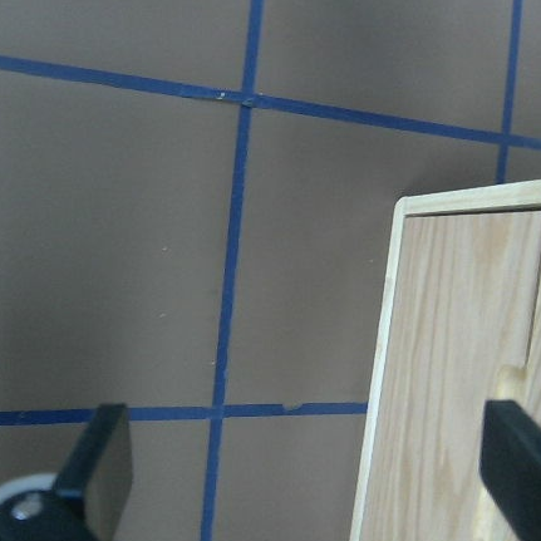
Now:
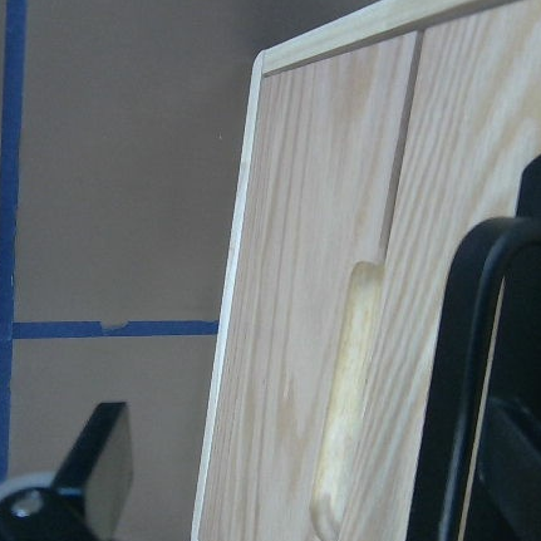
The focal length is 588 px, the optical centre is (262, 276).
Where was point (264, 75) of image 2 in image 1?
[406, 216]
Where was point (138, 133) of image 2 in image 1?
[313, 262]
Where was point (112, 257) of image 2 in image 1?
[293, 354]
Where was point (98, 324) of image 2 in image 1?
[281, 406]
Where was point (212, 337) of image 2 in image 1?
[363, 415]
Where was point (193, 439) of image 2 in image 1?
[348, 499]
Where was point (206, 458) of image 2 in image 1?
[360, 515]
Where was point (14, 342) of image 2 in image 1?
[224, 419]
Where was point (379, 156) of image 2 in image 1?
[517, 291]
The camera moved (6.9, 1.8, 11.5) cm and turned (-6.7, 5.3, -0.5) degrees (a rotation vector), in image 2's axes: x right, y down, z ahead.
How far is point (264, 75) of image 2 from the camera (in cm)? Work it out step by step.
Match in image 1: (406, 216)
Lens distortion: small
Corrected for the turn = (406, 216) rotated by (6.7, -5.3, 0.5) degrees = (352, 148)
Disparity in x = 352 − 264 = 88 px
Pixels from centre = 352 − 262 = 90 px
Depth = (focal length × move right − pixels from centre × move ahead) ÷ disparity = (588 × 6.9 − 90 × 11.5) ÷ 88 = (4057.2 − 1035) ÷ 88 = 3022.2 ÷ 88 = 34.3 cm
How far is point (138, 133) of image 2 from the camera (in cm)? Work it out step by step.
Match in image 1: (313, 262)
Lens distortion: small
Corrected for the turn = (313, 262) rotated by (6.7, -5.3, 0.5) degrees = (259, 193)
Disparity in x = 259 − 138 = 121 px
Pixels from centre = 259 − 262 = -3 px
Depth = (focal length × move right − pixels from centre × move ahead) ÷ disparity = (588 × 6.9 − (-3) × 11.5) ÷ 121 = (4057.2 − (-34.5)) ÷ 121 = 4091.7 ÷ 121 = 33.8 cm
